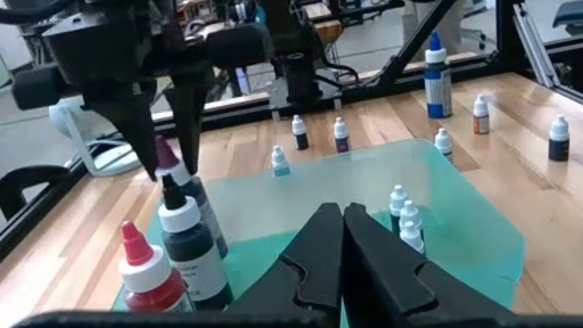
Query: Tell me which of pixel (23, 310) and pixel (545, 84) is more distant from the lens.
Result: My answer is pixel (545, 84).
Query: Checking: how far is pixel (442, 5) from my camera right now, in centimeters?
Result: That's 74.3 cm.
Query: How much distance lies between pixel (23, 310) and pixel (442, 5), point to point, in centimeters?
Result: The distance is about 74.4 cm.
